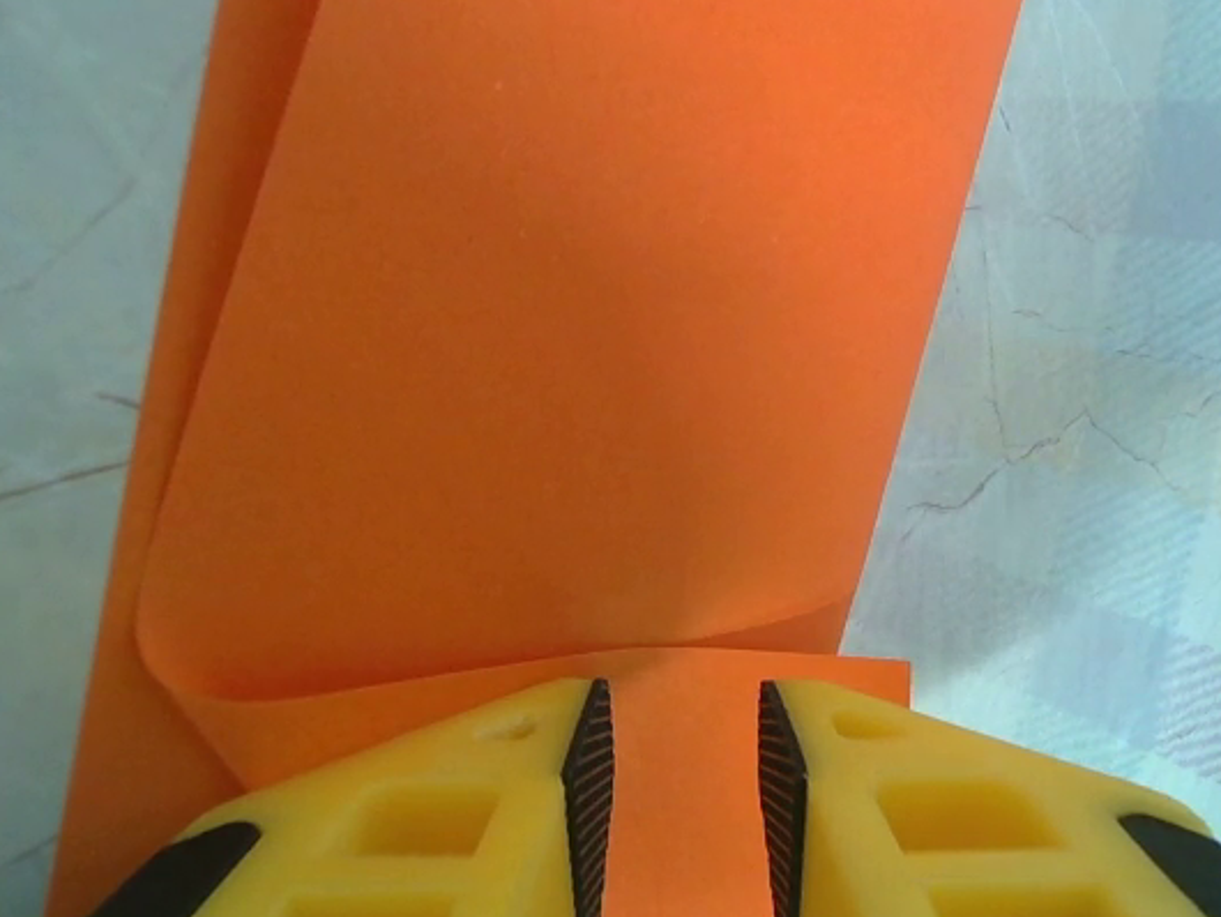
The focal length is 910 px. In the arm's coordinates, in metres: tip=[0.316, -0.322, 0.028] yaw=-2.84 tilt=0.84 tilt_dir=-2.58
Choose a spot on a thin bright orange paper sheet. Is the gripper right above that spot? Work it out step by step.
Thin bright orange paper sheet: at (593, 120)
Where the gripper would land: (629, 695)
Error right in the picture ≈ -0.004 m
Error up in the picture ≈ 0.060 m
Picture right, in the arm's axes = (cos(yaw), sin(yaw)) = (cos(-2.84), sin(-2.84)) = (-0.955, -0.297)
Picture up, in the arm's axes = (-sin(yaw), cos(yaw)) = (0.297, -0.955)
Move = error right × picture right + error up × picture up = -0.004 × (-0.955, -0.297) + 0.060 × (0.297, -0.955) = (0.022, -0.056) m
Target = tip + move = (0.316, -0.322) + (0.022, -0.056) = (0.338, -0.378) m
Length of the move = √(0.022² + (-0.056)²) = 0.060 m
Lined up (within 0.02 m)? 0.060 ≥ 0.02, so no
